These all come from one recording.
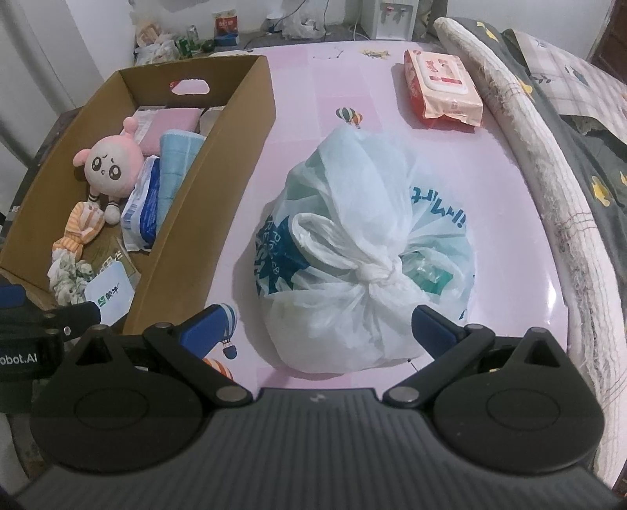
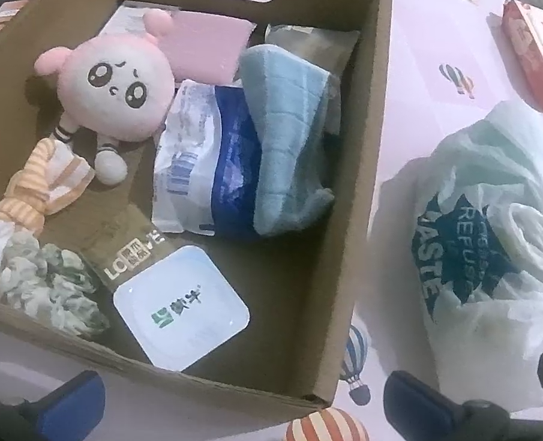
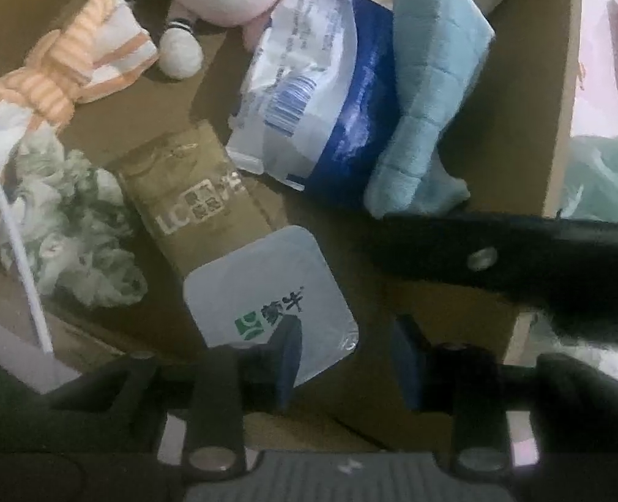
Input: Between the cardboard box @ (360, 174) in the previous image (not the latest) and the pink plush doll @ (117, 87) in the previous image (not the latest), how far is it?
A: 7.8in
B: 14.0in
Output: A
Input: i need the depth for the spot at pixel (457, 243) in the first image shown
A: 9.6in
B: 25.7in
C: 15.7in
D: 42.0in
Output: A
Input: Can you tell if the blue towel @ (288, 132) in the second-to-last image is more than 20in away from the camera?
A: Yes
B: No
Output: B
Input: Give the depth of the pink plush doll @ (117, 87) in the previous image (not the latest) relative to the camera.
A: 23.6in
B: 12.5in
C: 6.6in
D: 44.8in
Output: B
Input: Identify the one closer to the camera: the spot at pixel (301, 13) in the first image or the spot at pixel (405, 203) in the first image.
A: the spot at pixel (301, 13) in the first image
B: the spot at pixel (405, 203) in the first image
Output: B
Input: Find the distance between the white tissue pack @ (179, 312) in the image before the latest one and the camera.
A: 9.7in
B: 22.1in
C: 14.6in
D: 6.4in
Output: A
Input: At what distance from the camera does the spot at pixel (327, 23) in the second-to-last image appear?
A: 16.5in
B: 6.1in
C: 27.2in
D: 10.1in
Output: A
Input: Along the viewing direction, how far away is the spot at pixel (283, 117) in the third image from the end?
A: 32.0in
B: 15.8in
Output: B
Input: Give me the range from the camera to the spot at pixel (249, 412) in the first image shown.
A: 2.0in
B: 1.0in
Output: A
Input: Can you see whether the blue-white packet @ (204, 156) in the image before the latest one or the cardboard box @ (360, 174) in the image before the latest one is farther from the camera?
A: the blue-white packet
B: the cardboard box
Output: A
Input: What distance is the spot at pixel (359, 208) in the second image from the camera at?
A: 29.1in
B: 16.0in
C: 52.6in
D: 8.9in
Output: D
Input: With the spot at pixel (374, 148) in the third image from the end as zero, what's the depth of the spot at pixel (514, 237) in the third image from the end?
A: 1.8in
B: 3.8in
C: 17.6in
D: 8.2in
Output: A
